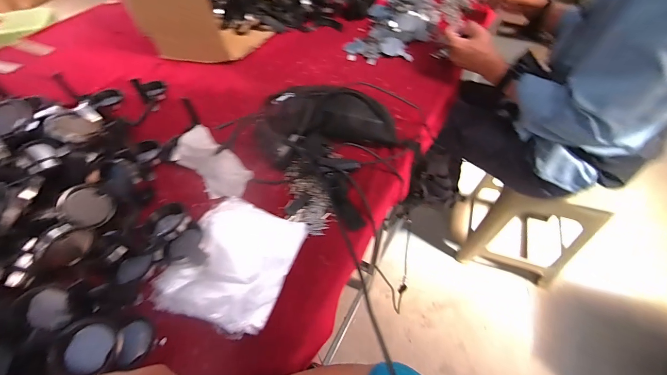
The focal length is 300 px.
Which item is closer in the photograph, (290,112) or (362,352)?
(290,112)

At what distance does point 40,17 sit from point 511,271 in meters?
2.848

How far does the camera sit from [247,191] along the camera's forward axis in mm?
564

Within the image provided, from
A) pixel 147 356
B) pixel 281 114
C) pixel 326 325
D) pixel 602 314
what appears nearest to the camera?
pixel 147 356

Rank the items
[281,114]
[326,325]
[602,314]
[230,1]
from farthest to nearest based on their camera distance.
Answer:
[602,314] > [230,1] > [281,114] > [326,325]

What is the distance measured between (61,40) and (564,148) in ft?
4.823

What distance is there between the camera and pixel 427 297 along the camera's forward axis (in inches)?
45.16

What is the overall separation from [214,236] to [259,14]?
717 mm

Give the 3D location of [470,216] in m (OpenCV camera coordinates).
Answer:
(0.551, 0.115, 1.221)

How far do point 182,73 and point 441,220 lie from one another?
1078mm

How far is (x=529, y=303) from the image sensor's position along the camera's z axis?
110.9cm

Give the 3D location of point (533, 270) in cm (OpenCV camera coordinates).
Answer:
(75.9, 31.4, 115.3)

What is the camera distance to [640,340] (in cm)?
101.1

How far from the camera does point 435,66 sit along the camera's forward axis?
78.0 centimetres

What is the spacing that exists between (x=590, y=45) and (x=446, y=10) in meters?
0.541

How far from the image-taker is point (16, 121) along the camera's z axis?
0.508 meters

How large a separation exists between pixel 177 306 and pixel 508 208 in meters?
0.937

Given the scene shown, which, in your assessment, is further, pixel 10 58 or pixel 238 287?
pixel 10 58

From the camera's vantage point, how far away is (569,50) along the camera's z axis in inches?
22.08

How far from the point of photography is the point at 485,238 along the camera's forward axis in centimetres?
108.0

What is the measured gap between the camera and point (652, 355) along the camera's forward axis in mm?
958

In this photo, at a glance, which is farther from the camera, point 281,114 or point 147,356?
point 281,114

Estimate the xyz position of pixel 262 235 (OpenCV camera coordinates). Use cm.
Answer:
(-11.7, 7.8, 50.1)
